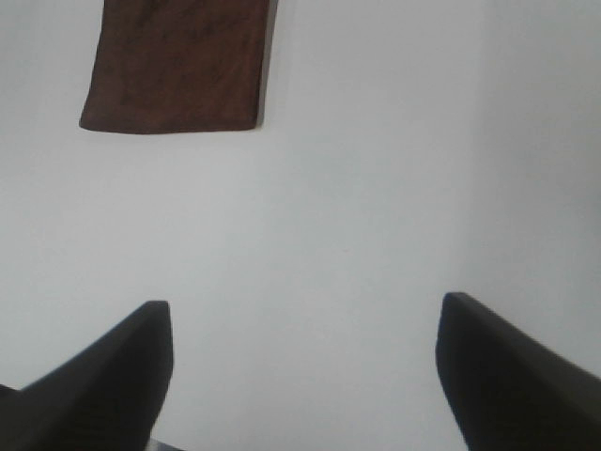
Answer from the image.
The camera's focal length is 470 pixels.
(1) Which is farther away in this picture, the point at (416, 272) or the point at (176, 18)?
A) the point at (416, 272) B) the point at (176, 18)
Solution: B
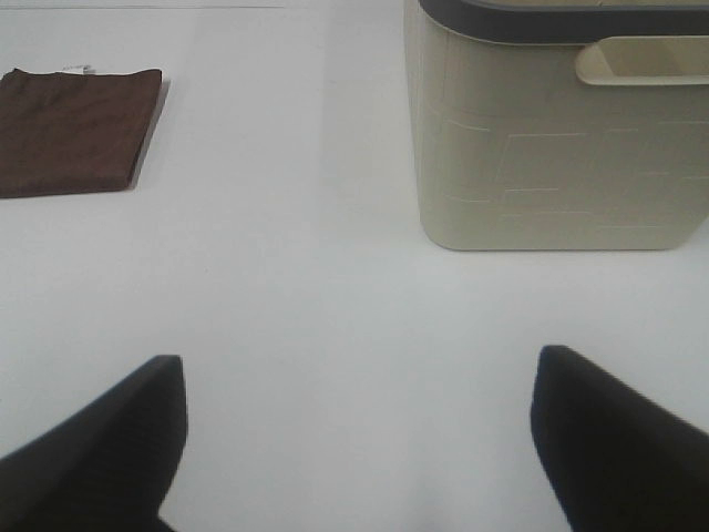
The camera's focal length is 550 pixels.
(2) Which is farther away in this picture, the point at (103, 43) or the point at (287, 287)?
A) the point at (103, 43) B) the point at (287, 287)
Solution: A
